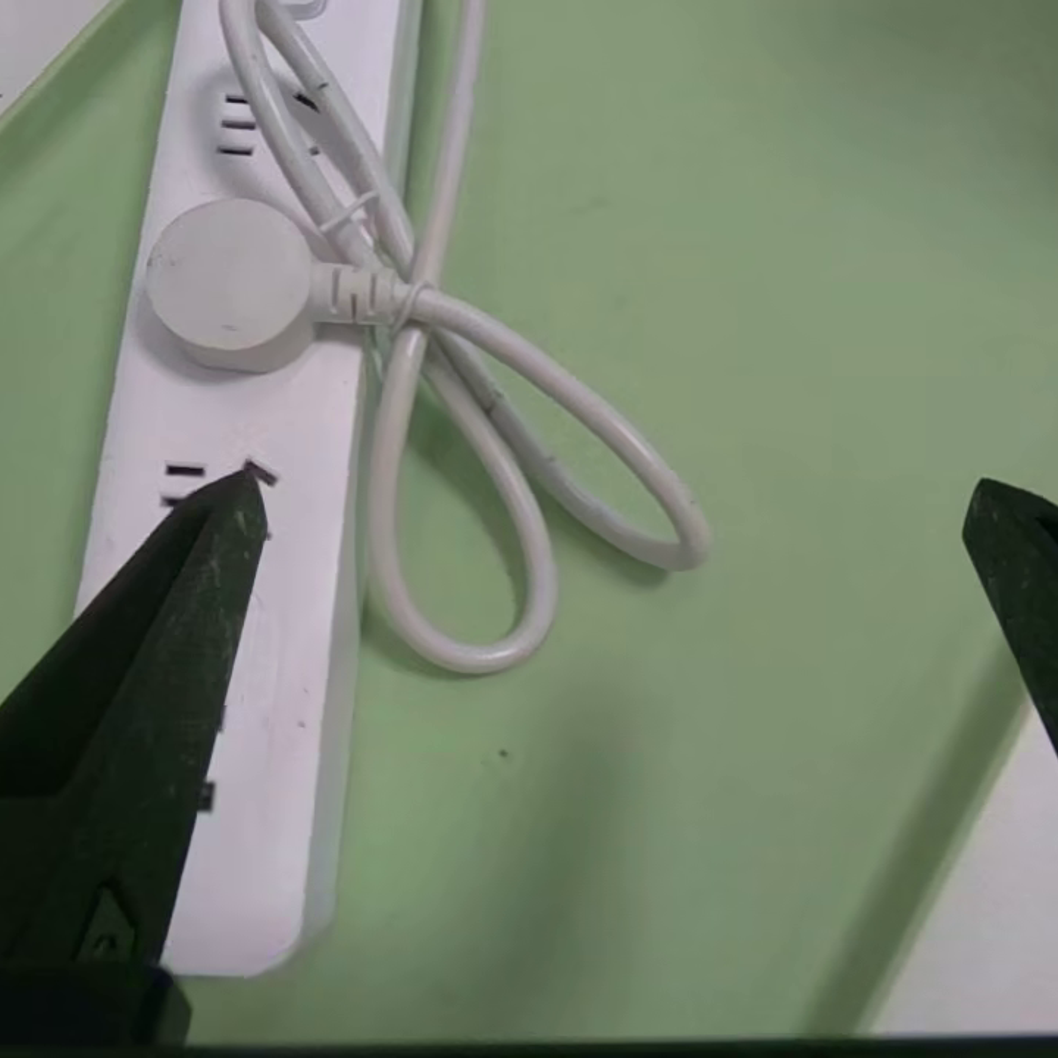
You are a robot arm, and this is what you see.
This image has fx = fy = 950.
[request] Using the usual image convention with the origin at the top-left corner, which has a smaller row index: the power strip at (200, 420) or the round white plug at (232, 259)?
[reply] the round white plug
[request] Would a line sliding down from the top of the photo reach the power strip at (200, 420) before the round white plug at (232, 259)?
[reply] no
